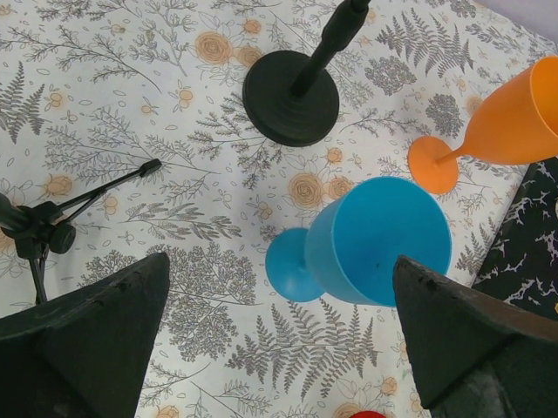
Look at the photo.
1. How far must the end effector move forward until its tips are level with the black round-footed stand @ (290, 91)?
27.1 centimeters
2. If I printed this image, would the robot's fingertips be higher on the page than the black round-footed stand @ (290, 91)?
no
